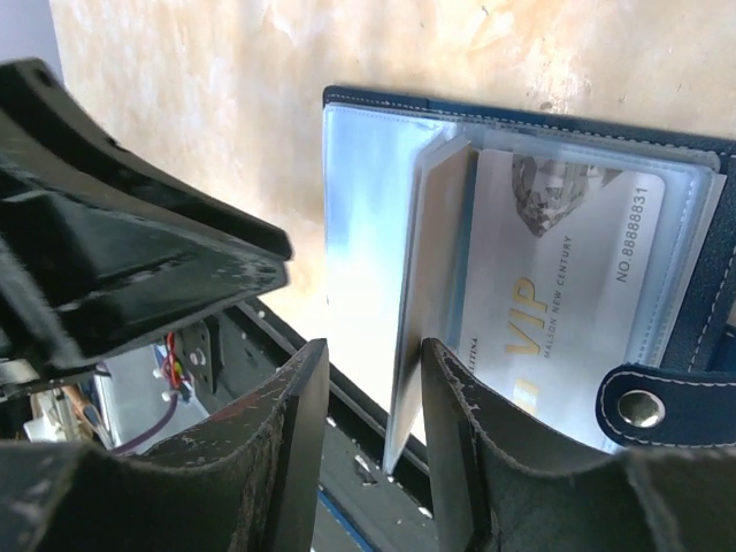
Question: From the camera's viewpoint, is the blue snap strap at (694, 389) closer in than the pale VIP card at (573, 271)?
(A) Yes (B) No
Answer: A

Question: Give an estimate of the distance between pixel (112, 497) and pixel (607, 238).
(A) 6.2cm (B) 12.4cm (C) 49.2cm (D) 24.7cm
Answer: B

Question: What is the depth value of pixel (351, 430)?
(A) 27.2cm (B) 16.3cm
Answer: A

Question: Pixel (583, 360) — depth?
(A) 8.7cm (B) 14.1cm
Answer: B

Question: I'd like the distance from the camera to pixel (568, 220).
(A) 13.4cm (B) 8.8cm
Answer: A

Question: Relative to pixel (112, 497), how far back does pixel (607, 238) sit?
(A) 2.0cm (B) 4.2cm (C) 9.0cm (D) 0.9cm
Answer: C

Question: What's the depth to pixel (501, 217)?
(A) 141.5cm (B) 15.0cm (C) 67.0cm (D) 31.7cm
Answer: B

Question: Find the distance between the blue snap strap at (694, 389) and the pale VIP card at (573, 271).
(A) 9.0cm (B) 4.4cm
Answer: B

